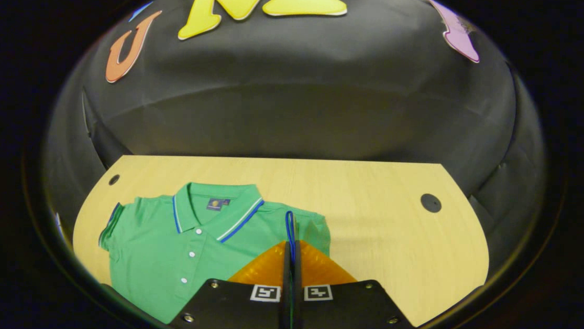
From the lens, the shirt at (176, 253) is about 0.17 metres away.
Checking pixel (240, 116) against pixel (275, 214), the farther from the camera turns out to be pixel (240, 116).
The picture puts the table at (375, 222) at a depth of 0.23 metres.
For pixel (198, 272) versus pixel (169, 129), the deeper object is pixel (169, 129).
